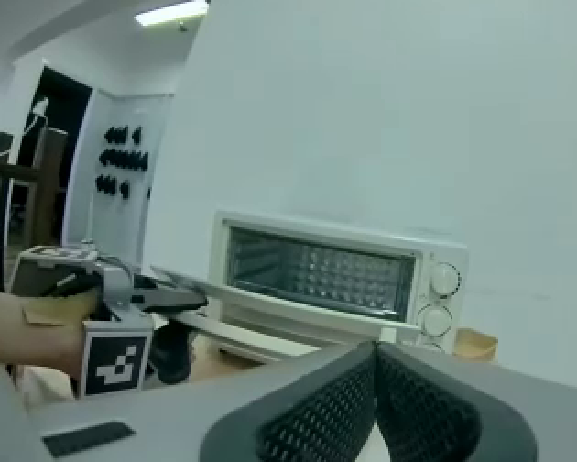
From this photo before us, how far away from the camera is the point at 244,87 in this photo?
0.916m

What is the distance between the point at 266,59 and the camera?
887 mm

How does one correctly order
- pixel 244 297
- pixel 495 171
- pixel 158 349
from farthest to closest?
pixel 495 171 > pixel 244 297 > pixel 158 349

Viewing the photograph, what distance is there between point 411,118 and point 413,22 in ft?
1.149

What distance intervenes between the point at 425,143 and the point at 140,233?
146.10 inches

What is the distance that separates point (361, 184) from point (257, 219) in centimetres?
40.1

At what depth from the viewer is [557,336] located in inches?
20.49

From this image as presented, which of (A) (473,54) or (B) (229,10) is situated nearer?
(A) (473,54)

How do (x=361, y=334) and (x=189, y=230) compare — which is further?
(x=189, y=230)

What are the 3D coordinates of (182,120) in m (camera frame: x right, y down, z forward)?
(-0.411, -0.399, 1.022)

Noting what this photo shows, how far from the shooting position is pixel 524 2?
0.526 metres

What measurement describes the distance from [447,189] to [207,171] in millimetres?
768

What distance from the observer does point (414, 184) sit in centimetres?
69.3

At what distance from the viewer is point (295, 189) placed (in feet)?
2.724

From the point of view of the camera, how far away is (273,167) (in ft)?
2.823

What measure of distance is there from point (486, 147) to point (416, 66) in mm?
328

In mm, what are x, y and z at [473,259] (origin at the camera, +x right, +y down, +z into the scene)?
(485, 85, 628)

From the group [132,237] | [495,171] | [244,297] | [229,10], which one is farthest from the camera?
[132,237]

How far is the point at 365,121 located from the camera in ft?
2.456

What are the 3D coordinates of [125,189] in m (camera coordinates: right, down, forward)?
(-2.221, -0.512, 3.735)

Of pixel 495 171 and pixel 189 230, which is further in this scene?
pixel 189 230

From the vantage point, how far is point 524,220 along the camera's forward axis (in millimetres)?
568

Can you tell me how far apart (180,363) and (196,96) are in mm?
990
